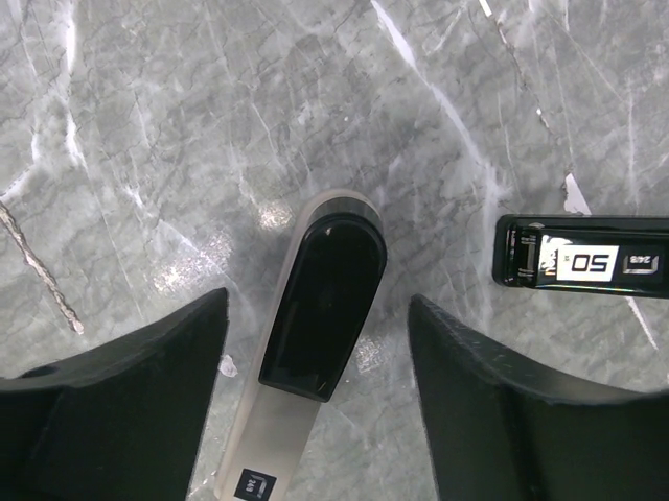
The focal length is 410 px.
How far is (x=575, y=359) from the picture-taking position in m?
0.20

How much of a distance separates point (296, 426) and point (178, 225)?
97 millimetres

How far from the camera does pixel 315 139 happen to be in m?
0.18

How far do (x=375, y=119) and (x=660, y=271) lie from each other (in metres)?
0.12

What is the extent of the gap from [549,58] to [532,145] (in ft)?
0.12

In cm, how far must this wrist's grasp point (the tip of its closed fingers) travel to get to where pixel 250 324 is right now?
5.0

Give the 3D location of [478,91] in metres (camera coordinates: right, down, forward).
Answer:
(0.063, -0.071, 0.177)

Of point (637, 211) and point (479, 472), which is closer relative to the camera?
point (479, 472)

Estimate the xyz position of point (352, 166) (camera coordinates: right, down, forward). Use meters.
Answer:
(0.009, -0.038, 0.178)

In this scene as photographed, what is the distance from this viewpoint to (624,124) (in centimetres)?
18.2

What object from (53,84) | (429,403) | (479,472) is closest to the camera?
(479,472)

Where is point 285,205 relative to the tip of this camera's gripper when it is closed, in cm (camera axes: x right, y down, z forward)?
(-1.5, -3.9, 3.0)

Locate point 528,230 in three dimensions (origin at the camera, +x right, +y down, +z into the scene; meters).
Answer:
(0.077, -0.009, 0.162)

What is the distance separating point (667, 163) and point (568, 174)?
0.05 m

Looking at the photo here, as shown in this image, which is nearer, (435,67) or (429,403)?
(429,403)

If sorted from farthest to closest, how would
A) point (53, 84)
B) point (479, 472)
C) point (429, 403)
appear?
point (53, 84), point (429, 403), point (479, 472)

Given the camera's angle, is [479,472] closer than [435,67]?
Yes

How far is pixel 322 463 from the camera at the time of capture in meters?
0.20

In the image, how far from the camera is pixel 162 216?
177 mm

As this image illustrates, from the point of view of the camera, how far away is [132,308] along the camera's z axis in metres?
0.18

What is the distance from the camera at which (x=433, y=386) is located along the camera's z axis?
0.12 metres

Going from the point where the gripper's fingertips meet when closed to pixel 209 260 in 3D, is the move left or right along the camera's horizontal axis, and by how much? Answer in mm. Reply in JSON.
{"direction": "left", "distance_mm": 49}

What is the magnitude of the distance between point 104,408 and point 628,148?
0.723 ft

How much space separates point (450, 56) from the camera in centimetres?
17.5

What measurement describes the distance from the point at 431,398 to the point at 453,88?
0.13m

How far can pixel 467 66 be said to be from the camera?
17.5 centimetres

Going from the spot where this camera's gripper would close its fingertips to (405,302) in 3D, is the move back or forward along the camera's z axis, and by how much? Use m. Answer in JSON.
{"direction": "forward", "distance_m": 0.038}
